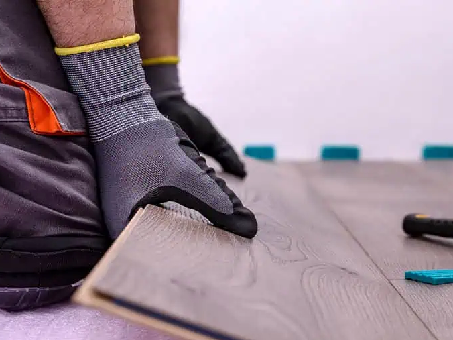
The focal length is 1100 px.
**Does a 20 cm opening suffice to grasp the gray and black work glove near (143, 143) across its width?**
Yes

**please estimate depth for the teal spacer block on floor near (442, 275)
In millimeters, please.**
1039 mm

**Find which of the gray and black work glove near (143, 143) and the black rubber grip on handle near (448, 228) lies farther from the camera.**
The black rubber grip on handle

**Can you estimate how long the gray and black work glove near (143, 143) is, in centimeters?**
23.3 cm

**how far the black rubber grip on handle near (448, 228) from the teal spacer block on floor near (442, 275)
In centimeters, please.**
17.7 cm

